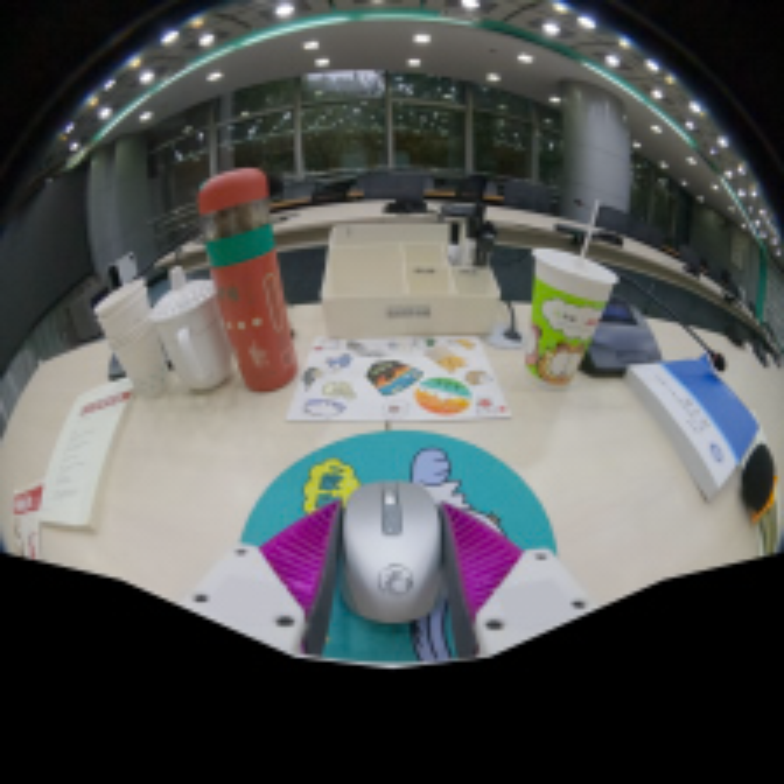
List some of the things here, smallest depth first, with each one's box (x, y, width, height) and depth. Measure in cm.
1. red thermos bottle: [200, 168, 98, 224]; 18.9 cm
2. teal mouse pad: [242, 430, 314, 235]; 22.6 cm
3. green paper cup: [525, 248, 91, 140]; 22.7 cm
4. white ceramic mug: [150, 266, 81, 126]; 24.3 cm
5. white paper cup: [108, 322, 60, 74]; 27.1 cm
6. sticker sheet: [287, 336, 224, 84]; 32.3 cm
7. beige desk organizer: [322, 224, 178, 116]; 38.0 cm

